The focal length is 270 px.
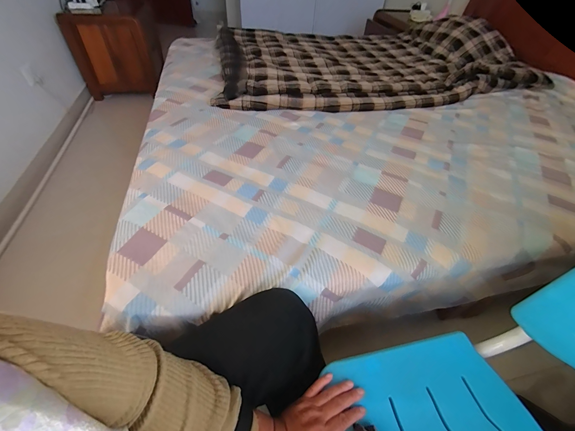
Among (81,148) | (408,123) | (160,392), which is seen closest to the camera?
(160,392)

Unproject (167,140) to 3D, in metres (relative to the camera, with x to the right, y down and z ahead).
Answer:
(-0.376, -0.236, 0.839)

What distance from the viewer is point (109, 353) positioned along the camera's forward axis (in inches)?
10.39

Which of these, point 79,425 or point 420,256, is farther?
point 420,256

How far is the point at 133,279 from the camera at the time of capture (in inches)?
20.25

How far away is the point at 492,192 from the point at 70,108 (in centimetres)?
217.2

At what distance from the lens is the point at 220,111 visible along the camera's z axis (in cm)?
98.8

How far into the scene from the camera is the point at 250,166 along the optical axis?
2.553ft

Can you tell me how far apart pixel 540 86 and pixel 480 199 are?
3.414ft

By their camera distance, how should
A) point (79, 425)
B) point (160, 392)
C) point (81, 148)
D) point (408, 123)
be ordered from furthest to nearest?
point (81, 148)
point (408, 123)
point (160, 392)
point (79, 425)

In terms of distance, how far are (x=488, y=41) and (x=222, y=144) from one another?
4.965ft

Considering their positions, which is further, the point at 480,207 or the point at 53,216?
the point at 53,216

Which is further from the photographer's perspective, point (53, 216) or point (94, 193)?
point (94, 193)

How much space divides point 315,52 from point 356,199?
1.050m

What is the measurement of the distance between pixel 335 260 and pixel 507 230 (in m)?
0.448

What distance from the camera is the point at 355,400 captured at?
0.413m

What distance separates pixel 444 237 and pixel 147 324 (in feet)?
2.176

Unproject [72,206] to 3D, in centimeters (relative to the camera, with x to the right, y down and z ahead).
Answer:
(-97.7, -3.9, 121.6)

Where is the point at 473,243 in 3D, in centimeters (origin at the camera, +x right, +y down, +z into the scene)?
(43.6, 6.6, 62.9)

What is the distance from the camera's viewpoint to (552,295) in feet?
1.325

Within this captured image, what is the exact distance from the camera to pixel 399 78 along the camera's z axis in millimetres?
1180

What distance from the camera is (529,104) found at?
116.7cm

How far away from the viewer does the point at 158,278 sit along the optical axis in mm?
519
